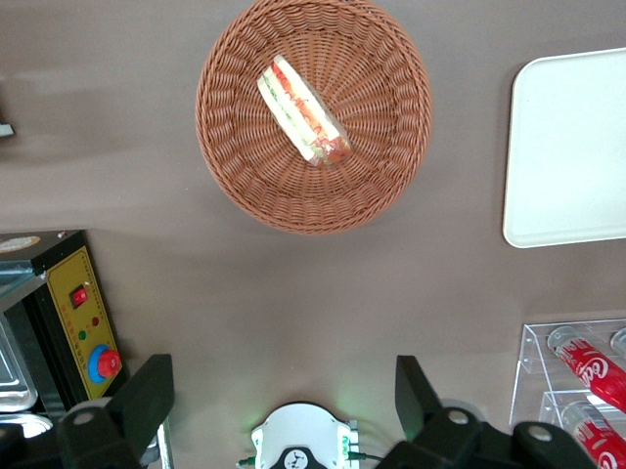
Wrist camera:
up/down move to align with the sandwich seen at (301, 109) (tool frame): 15.2 centimeters up.
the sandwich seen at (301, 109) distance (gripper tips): 32.7 centimeters.
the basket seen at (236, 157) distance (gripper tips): 40.6 centimeters.
